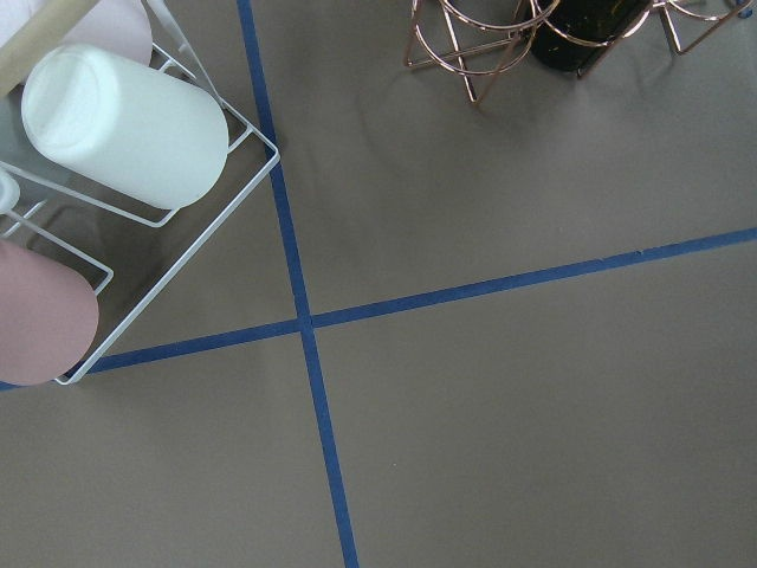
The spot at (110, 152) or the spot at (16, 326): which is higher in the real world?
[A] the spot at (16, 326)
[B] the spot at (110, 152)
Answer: B
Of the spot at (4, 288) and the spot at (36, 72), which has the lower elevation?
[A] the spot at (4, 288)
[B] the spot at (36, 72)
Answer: A
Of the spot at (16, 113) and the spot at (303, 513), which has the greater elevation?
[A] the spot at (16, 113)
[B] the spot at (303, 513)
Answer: A
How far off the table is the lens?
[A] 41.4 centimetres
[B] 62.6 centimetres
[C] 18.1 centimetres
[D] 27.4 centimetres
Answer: A
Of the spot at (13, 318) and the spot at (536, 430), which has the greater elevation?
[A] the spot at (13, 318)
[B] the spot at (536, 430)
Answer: A
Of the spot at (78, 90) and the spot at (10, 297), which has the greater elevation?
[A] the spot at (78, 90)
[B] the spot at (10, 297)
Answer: A
